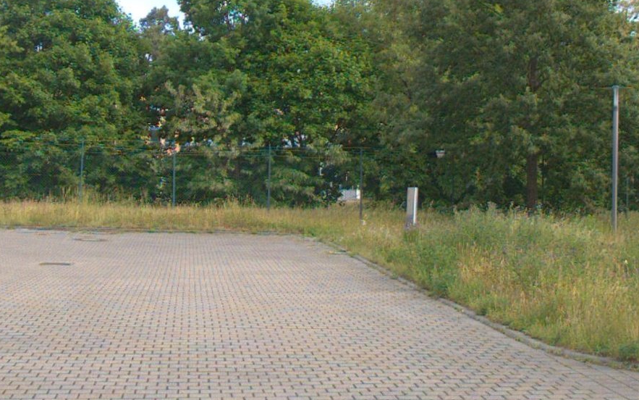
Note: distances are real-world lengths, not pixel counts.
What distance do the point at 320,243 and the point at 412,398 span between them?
684 inches

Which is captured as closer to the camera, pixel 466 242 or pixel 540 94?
pixel 466 242

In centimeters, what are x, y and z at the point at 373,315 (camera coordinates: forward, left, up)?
(1285, -59, -120)

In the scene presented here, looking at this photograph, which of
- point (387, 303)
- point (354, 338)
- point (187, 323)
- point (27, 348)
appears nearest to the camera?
point (27, 348)

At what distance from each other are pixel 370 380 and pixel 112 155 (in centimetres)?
4133

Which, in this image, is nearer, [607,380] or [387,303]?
[607,380]

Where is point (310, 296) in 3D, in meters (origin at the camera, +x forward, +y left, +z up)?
(14.90, 0.12, -1.17)

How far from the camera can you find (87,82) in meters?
48.7

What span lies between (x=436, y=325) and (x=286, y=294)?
314 centimetres

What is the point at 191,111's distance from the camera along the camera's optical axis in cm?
4963

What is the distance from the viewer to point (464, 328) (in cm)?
1202

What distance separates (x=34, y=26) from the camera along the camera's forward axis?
159 ft

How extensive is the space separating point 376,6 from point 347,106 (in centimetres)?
517

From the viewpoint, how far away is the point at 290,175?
48823 millimetres

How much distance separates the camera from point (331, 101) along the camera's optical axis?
160 ft

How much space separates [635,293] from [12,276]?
382 inches

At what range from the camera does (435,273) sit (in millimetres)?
16303

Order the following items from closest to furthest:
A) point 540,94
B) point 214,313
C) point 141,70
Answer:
1. point 214,313
2. point 540,94
3. point 141,70

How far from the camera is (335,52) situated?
4907 cm

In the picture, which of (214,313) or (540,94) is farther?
(540,94)

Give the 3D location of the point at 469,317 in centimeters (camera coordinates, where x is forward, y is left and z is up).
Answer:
(1294, -164, -123)

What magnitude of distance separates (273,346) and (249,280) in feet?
22.7

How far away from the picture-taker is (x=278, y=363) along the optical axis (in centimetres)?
985
